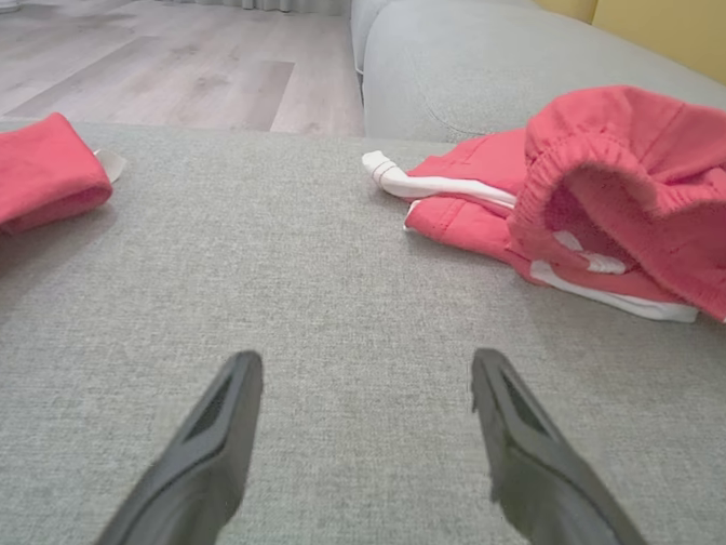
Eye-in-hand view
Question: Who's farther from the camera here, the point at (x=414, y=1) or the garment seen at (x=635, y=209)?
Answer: point at (x=414, y=1)

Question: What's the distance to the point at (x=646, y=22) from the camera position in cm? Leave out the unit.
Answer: 124.8

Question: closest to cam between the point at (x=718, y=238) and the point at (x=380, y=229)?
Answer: point at (x=718, y=238)

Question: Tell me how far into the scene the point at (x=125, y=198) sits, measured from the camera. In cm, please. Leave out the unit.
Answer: 28.3

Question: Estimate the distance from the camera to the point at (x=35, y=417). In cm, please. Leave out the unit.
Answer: 16.2

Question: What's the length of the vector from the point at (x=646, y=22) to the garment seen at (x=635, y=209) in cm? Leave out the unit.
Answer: 131.3

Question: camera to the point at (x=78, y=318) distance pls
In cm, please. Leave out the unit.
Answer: 19.9

